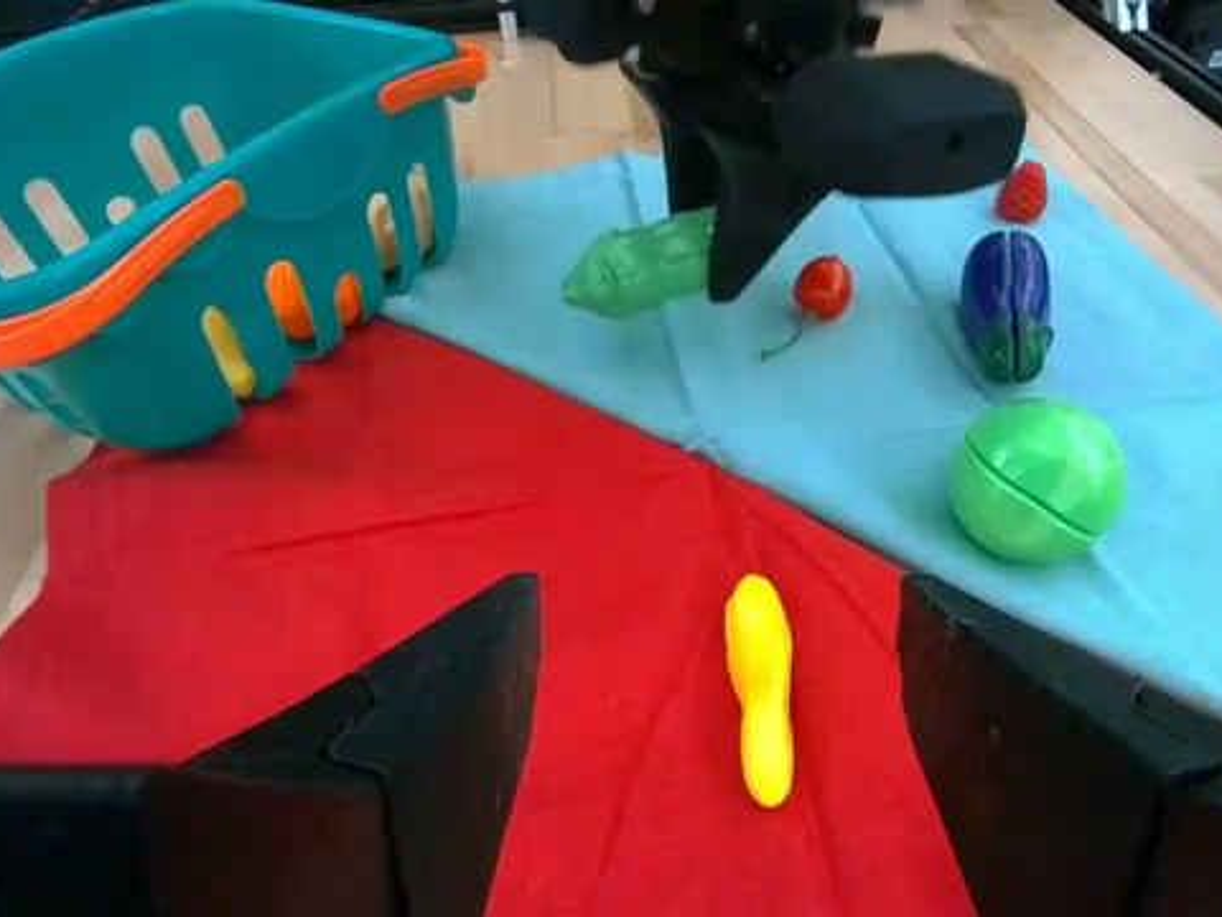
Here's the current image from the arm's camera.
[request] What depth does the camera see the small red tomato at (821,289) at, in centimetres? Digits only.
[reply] 34
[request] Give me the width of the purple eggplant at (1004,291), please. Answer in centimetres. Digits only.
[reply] 3
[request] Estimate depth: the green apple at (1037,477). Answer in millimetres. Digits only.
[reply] 233
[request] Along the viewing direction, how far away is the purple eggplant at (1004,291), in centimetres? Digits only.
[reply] 31
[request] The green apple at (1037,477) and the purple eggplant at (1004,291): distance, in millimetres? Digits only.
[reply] 108
